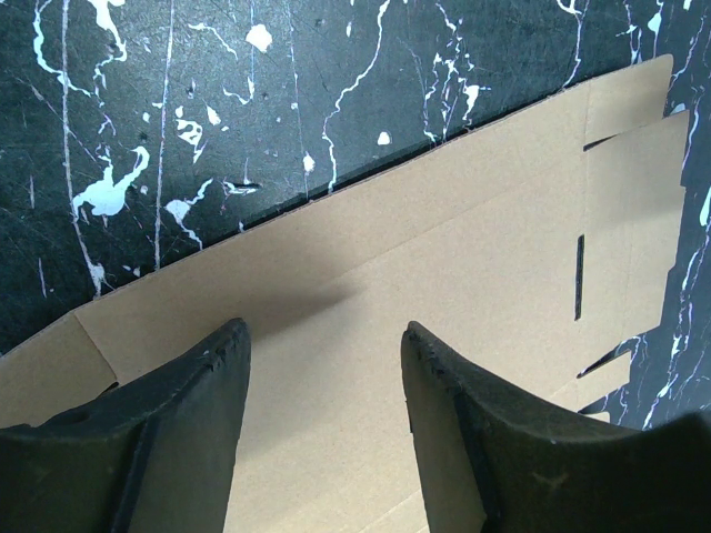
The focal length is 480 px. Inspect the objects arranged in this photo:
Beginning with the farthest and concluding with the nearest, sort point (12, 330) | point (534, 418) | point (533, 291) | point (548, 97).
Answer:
point (533, 291), point (548, 97), point (12, 330), point (534, 418)

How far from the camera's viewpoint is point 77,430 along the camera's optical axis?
61mm

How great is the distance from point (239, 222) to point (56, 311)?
5.3 cm

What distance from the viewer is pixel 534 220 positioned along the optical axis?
0.667 ft

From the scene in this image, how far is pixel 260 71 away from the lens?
12.5cm

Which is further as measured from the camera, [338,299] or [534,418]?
[338,299]

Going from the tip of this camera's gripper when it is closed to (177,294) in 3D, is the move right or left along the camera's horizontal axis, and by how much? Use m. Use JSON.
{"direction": "left", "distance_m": 0.040}

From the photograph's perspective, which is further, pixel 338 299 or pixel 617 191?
pixel 617 191

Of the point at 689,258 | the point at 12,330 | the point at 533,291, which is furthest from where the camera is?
the point at 689,258

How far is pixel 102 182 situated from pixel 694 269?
0.325 meters

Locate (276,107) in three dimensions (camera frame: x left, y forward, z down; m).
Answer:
(0.022, 0.130, -0.043)

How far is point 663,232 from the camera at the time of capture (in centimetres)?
26.3

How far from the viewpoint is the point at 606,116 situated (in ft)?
0.665

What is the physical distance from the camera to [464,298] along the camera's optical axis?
0.650ft

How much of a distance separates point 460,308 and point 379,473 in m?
0.082

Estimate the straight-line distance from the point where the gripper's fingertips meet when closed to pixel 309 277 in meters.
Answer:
0.018

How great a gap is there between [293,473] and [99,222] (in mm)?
120

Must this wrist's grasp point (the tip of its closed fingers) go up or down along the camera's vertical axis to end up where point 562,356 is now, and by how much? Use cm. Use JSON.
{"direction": "down", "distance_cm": 2.8}

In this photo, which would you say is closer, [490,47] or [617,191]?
[490,47]

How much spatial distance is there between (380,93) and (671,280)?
236 millimetres

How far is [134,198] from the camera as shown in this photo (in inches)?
4.71

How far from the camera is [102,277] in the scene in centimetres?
12.2

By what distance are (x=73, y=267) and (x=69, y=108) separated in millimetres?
39

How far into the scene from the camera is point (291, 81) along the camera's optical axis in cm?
13.0

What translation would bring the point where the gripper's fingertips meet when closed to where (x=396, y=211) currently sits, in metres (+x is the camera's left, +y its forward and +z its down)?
(-0.024, 0.015, -0.038)

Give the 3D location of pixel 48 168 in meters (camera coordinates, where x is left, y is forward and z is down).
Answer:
(0.071, 0.107, -0.023)

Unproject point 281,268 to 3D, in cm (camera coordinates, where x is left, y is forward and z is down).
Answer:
(2.3, 14.9, 0.1)
